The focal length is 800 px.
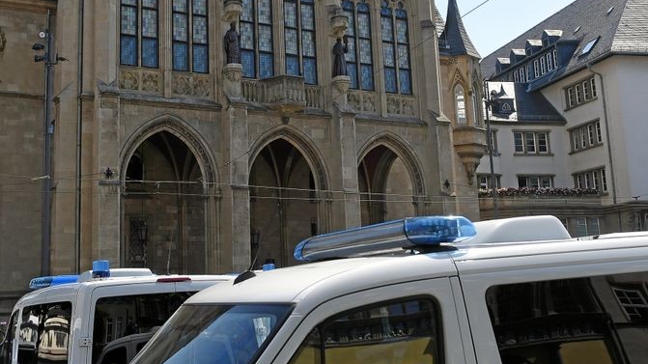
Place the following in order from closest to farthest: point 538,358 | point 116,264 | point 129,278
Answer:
1. point 538,358
2. point 129,278
3. point 116,264

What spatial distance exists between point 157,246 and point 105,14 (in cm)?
851

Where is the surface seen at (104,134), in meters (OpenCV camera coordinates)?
(-6.47, -1.39, 23.06)

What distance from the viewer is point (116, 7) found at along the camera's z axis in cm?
2421

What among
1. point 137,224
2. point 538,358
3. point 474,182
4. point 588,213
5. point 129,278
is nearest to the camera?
point 538,358

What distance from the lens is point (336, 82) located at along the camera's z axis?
27516 mm

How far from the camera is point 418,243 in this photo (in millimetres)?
3776

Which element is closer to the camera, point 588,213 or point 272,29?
point 272,29

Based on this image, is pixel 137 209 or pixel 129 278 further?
pixel 137 209

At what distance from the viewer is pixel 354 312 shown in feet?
10.9

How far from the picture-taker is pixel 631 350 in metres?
3.87

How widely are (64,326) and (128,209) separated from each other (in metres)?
20.5

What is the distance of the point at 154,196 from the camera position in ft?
92.3

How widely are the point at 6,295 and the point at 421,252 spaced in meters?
23.9

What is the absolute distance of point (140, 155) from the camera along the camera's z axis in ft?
92.4

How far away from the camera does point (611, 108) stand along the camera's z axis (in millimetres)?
41470

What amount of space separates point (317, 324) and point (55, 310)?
5263mm

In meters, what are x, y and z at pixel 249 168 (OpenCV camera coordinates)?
(-2.39, -0.43, 25.42)

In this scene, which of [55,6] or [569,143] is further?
[569,143]

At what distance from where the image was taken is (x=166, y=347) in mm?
3835

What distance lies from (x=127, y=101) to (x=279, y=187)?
6919 millimetres

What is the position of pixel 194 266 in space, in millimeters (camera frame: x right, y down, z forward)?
(-4568, 2987, 28045)

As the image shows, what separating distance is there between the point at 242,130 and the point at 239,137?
265mm
